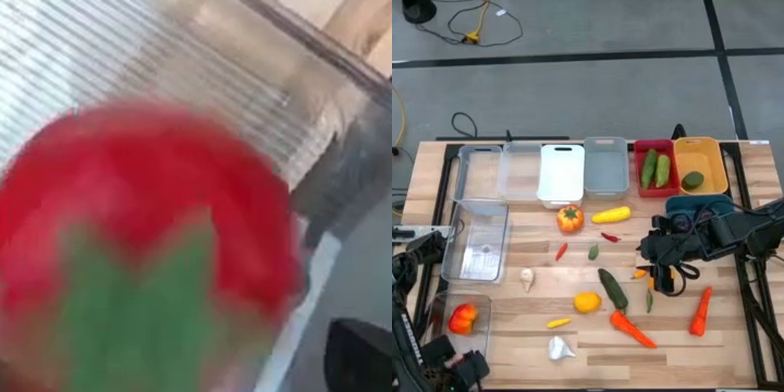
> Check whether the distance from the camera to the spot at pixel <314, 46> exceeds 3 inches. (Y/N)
Y
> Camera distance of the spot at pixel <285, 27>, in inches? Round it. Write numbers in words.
eight inches
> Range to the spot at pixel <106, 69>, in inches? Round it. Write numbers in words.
eight inches
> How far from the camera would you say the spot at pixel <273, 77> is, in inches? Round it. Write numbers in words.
eight inches
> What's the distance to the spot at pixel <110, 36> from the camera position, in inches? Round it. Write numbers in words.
eight inches
